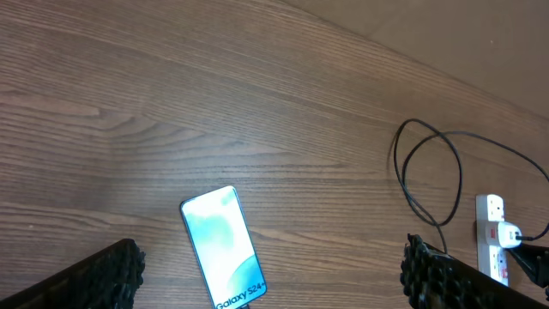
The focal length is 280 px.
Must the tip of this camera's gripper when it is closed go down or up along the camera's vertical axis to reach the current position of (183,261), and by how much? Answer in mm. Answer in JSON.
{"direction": "down", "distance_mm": 103}

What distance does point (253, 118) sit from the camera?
0.424 m

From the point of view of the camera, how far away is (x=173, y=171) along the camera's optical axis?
368 mm

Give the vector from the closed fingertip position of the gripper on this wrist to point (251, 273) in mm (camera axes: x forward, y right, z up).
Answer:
(287, -31, -129)

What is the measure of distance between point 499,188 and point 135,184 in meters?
0.763

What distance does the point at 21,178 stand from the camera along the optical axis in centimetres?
30.4

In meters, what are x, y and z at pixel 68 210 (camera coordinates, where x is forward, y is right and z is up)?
(0.317, -0.238, -0.064)

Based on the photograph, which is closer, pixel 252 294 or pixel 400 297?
pixel 252 294

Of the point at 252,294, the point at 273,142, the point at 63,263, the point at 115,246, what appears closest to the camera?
the point at 115,246

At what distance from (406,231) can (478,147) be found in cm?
30.0

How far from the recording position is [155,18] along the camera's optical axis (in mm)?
386

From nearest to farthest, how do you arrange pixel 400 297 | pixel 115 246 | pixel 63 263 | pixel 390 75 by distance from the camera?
pixel 115 246, pixel 63 263, pixel 400 297, pixel 390 75

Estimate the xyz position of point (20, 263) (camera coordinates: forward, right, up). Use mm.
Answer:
(294, -272, -116)

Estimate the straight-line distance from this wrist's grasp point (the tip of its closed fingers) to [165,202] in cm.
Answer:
30.0

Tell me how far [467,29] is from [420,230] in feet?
1.229

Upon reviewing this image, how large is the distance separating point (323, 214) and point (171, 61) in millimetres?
322

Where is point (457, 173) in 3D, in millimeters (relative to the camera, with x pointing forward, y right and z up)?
(594, 391, -40)

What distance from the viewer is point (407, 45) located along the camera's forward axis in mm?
548

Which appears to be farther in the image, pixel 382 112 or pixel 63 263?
pixel 382 112

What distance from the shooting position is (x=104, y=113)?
0.345 m

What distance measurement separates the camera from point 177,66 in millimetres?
389

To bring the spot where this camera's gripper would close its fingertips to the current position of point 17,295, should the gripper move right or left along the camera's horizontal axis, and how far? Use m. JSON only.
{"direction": "left", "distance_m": 0.054}

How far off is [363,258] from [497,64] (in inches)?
19.50

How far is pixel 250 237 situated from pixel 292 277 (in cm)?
9.5

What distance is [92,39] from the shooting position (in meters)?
0.351

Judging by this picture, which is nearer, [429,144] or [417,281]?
[417,281]

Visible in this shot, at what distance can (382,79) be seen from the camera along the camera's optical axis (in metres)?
0.542
